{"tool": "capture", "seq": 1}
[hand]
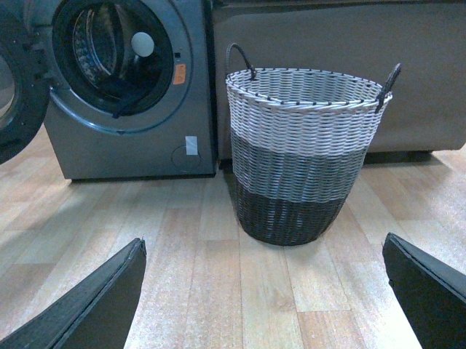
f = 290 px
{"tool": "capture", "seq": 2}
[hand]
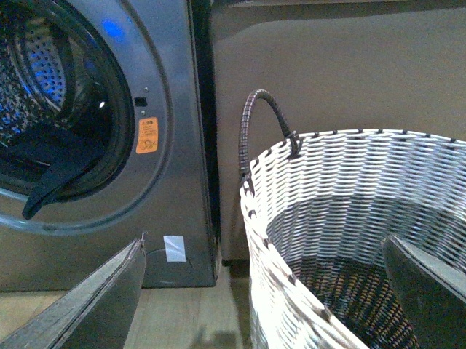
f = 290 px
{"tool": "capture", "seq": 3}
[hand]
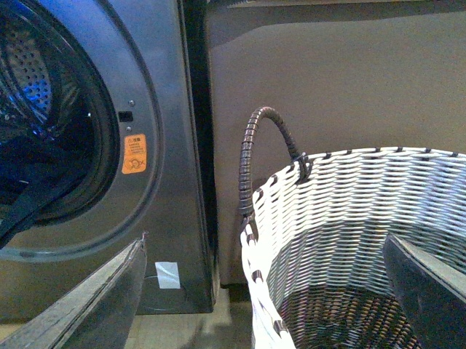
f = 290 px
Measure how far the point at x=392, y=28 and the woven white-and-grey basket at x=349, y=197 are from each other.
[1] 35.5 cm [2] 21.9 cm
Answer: 2
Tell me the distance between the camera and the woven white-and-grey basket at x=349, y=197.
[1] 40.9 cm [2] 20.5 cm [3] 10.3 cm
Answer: 1
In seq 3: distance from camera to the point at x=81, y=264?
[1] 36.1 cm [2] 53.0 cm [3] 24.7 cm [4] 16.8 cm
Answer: 2
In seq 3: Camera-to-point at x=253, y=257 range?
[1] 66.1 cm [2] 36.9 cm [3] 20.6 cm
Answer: 3
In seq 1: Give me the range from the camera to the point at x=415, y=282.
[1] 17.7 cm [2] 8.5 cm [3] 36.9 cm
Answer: 2
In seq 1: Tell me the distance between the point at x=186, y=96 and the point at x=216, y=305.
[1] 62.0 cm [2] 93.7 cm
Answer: 1
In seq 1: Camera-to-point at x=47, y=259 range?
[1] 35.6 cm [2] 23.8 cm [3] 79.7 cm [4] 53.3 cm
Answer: 3
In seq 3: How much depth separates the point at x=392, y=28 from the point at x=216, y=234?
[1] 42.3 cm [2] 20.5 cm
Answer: 2
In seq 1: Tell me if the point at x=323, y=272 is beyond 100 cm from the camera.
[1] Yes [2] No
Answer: 2
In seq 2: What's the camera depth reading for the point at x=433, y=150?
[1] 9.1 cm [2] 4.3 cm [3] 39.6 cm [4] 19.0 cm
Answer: 3
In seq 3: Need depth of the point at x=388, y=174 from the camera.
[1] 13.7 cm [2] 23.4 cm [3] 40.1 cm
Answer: 3
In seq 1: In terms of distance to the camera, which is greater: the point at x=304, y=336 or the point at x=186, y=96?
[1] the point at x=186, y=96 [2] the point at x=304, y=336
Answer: 1
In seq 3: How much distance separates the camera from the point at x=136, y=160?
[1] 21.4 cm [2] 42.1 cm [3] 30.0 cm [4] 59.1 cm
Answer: 2
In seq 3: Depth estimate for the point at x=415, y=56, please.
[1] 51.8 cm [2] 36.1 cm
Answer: 2
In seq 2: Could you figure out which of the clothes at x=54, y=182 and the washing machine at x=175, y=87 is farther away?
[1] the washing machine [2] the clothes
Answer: 2
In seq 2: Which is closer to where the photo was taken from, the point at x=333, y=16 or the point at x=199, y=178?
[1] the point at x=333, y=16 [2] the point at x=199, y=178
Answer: 1
